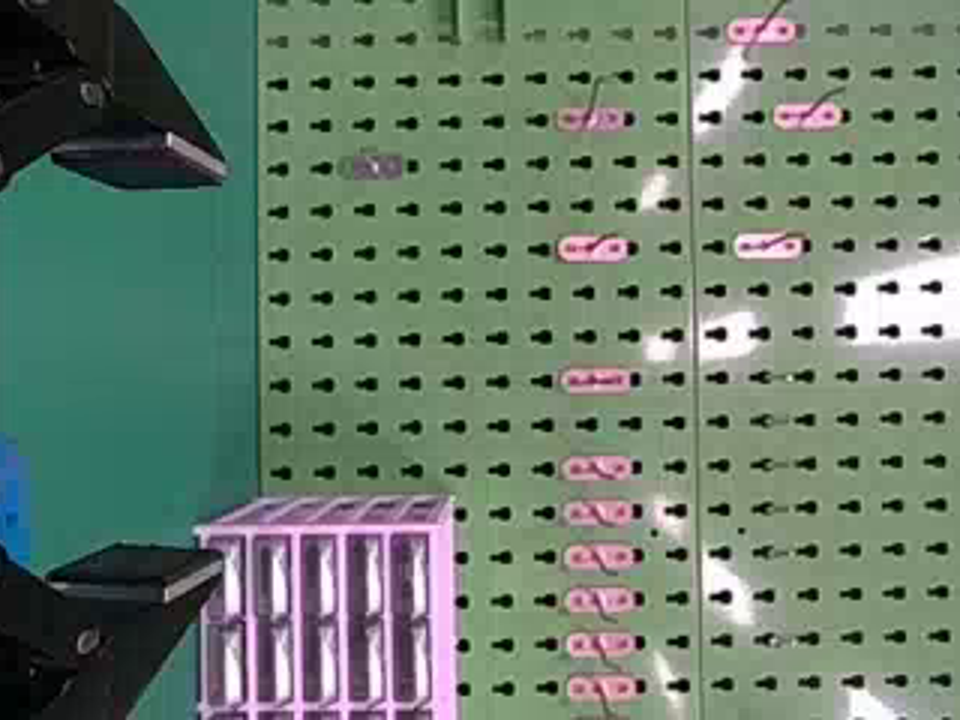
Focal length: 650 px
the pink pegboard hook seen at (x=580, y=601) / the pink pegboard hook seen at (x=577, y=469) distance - 15.0 cm
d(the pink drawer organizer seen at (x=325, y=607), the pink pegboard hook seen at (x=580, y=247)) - 45.5 cm
